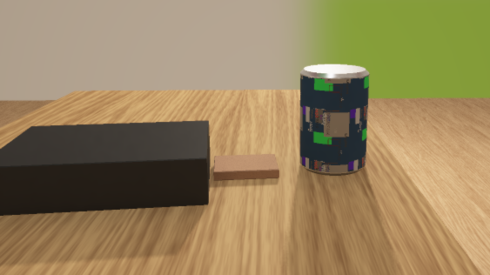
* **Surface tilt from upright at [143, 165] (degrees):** 2
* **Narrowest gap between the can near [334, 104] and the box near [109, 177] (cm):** 10.0
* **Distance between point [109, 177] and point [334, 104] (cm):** 22.8
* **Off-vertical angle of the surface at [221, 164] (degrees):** 90
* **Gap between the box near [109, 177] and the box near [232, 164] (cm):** 0.4
